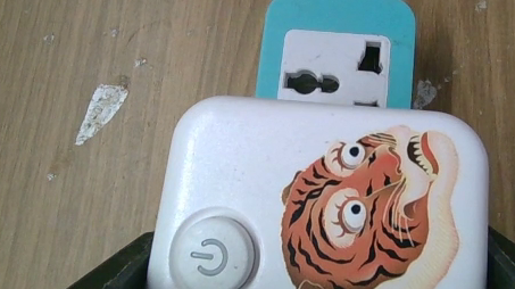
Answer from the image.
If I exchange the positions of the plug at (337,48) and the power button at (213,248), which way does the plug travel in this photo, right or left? left
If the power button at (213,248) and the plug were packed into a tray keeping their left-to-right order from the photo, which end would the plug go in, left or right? right
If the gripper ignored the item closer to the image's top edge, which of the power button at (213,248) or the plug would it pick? the power button
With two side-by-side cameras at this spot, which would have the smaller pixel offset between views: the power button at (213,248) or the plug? the plug
